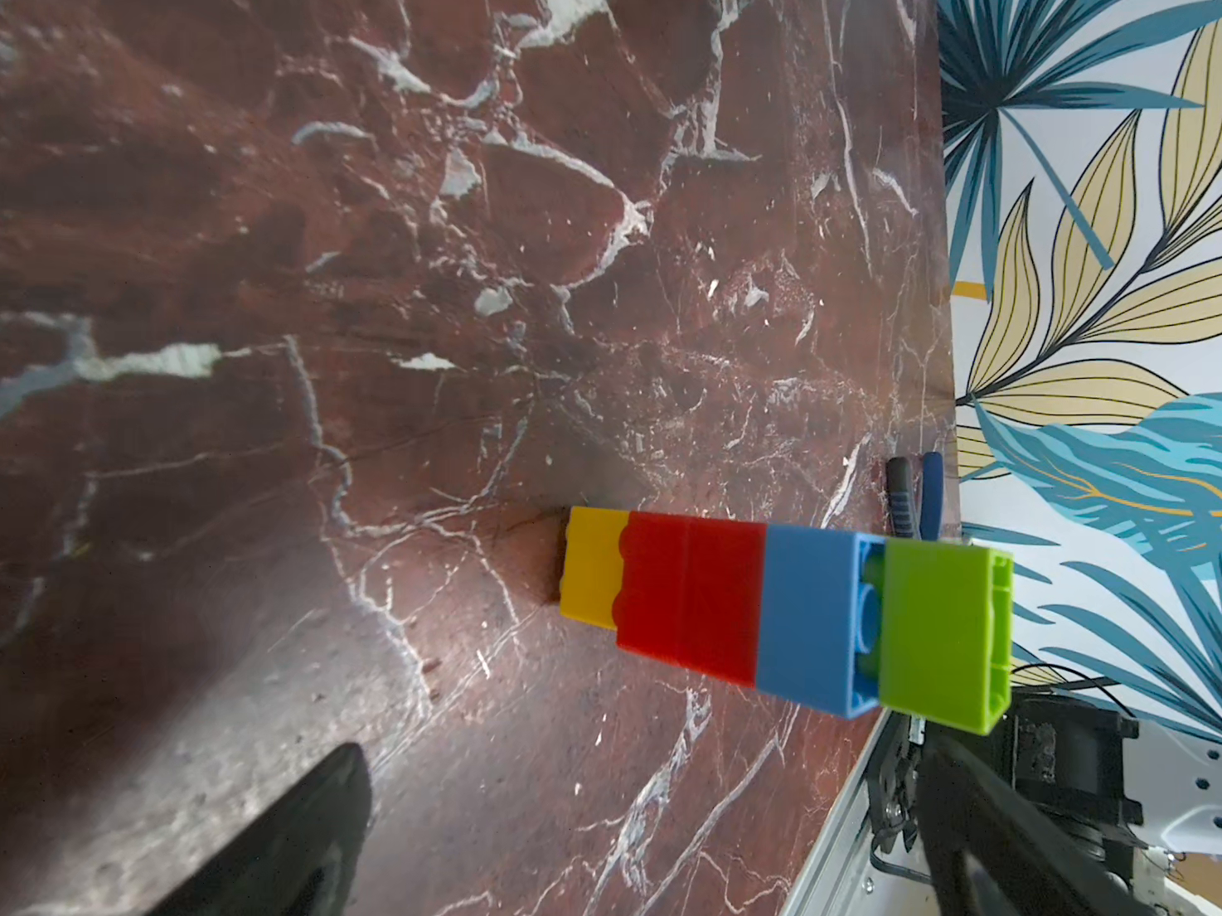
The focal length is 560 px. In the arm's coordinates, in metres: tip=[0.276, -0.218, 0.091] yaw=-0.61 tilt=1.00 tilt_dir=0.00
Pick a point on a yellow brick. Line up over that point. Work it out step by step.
Yellow brick: at (594, 568)
Where the gripper would land: (412, 668)
Gap right in the image: about 0.044 m
Gap up in the image: about 0.020 m
Image right, in the arm's axes = (cos(yaw), sin(yaw)) = (cos(-0.61), sin(-0.61)) = (0.820, -0.573)
Image up, in the arm's axes = (-sin(yaw), cos(yaw)) = (0.573, 0.820)
Move = gap right * image right + gap up * image up = 0.044 * (0.820, -0.573) + 0.020 * (0.573, 0.820) = (0.048, -0.009) m
Goal = tip + move = (0.276, -0.218) + (0.048, -0.009) = (0.324, -0.227) m
Distance to move = sqrt(0.048^2 + (-0.009)^2) = 0.049 m
Lined up to begin with (within 0.02 m)? 0.049 >= 0.02, so no
